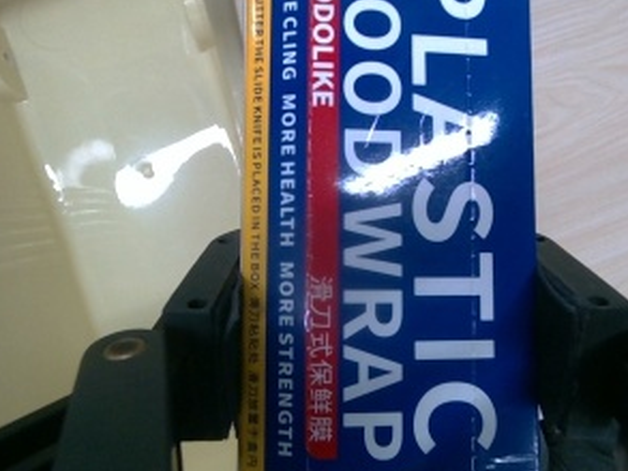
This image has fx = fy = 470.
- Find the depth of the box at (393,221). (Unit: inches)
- The box at (393,221) sits about 3.3in away.
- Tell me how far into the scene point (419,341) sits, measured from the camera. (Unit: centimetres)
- Roughly 8.2cm from the viewpoint.
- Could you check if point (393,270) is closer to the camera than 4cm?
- No.
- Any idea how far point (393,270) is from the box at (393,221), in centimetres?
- About 0.9cm, straight-line.
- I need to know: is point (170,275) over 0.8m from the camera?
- No.
